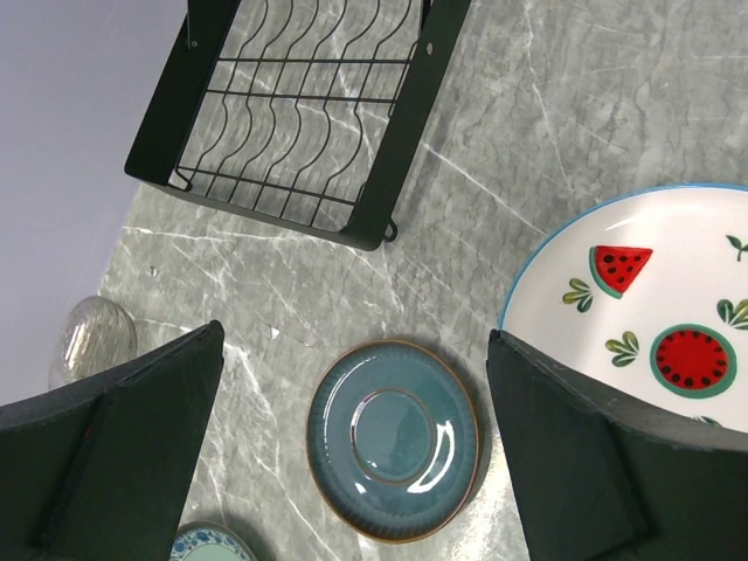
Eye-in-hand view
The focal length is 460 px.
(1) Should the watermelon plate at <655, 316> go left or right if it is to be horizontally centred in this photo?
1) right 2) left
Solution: 2)
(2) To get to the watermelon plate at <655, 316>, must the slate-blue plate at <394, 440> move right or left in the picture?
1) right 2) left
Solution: 1)
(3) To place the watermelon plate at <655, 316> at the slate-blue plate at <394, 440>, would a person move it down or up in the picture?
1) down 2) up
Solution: 1)
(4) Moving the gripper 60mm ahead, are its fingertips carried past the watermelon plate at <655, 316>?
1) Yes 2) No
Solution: 2)
